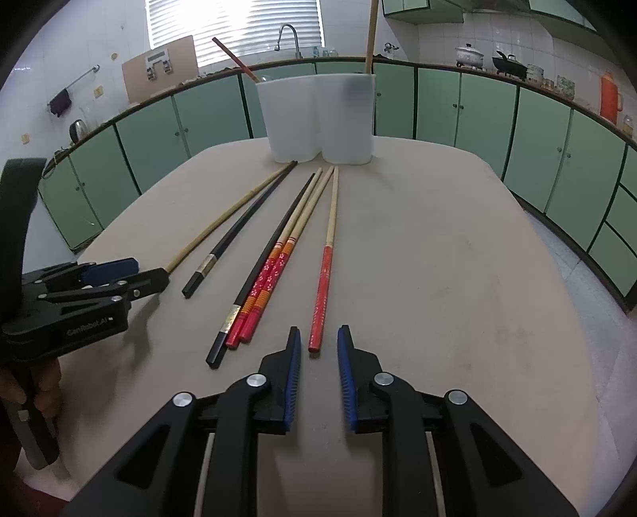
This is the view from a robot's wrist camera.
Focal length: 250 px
### Give an estimate of the distance between the spot at pixel (215, 280) and the red-handled chopstick at (325, 286).
8.0 cm

### Estimate the camera's range to the spot at pixel (262, 311).
14.0 cm

### Give me the depth of the red-handled chopstick at (325, 286).
14.6 cm

### How far from the camera would you say the spot at pixel (215, 280) is?
16.4 cm

### Between the spot at pixel (411, 243) and the spot at pixel (304, 64), what's closest to the camera?
the spot at pixel (411, 243)

### Give the 3D distance separating the spot at pixel (262, 311) and the spot at pixel (401, 113).
210.6 cm

### Is it the case that the spot at pixel (401, 113) lies farther from the camera than the spot at pixel (244, 263)?
yep

